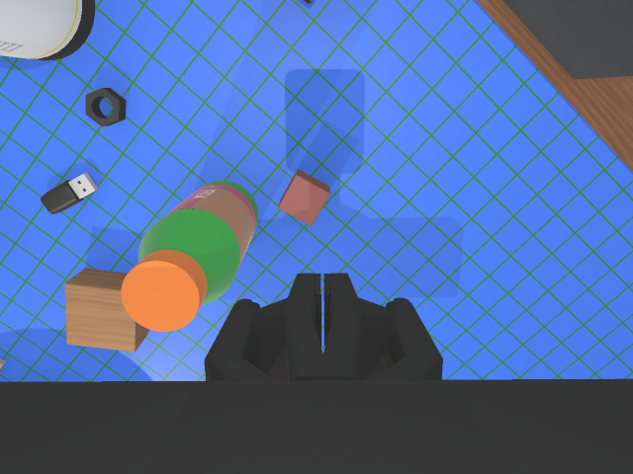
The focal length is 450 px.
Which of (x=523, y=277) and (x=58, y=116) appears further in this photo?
(x=523, y=277)

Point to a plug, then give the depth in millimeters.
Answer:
(68,194), 278 millimeters

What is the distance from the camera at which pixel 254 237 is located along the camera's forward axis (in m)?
0.30

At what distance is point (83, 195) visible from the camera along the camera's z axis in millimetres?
281

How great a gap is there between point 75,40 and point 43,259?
14.2 cm

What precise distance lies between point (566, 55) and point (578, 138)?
869 millimetres

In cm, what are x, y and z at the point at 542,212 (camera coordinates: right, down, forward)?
(14.6, -1.6, 29.2)

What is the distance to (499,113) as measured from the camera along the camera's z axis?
27.3 centimetres

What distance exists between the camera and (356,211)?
29.2cm

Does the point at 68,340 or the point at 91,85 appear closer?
the point at 91,85

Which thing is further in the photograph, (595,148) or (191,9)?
(595,148)

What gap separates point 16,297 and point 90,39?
0.18 m

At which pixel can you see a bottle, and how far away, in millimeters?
(190, 256), 185 millimeters

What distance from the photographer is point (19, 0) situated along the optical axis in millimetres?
193

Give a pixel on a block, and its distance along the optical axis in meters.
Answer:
(305, 197), 0.265 meters

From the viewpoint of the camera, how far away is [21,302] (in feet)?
1.02

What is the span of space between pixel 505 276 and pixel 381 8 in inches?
7.40

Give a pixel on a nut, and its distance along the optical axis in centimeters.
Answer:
[96, 111], 26.7 centimeters

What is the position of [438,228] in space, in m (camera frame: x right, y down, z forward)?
(0.080, -0.005, 0.295)

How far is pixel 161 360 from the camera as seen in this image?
325 millimetres

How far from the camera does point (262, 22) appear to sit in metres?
0.26
